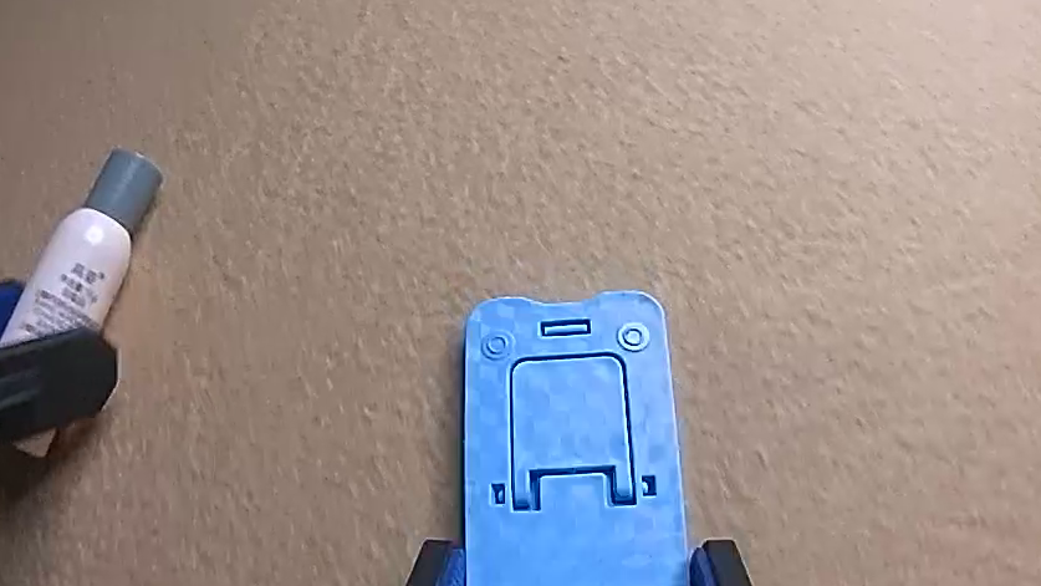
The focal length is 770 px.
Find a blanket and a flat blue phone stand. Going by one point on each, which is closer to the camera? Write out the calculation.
Blanket: at (698, 64), depth: about 16.5 cm
Flat blue phone stand: at (573, 474), depth: about 12.3 cm
Depths: 12.3 < 16.5
Closer: flat blue phone stand
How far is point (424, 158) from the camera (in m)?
0.161
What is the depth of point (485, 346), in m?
0.133
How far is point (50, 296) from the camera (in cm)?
13.5
